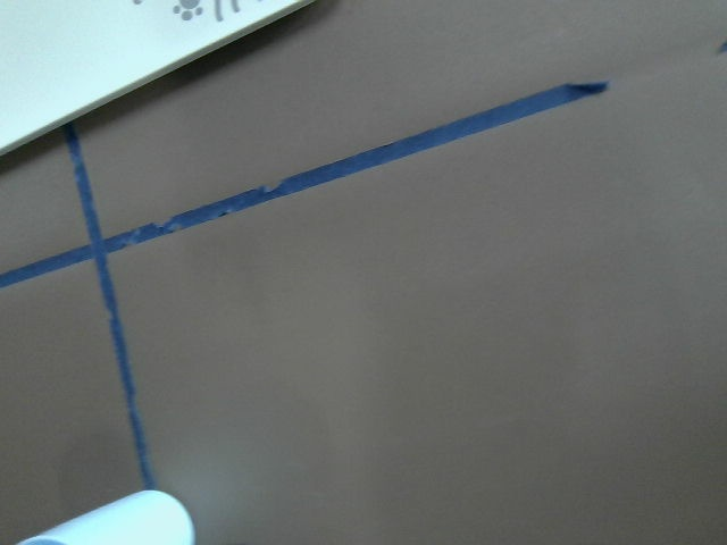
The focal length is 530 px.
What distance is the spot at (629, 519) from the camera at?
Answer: about 27.3cm
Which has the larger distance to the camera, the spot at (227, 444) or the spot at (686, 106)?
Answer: the spot at (227, 444)
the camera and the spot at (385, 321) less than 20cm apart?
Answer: no
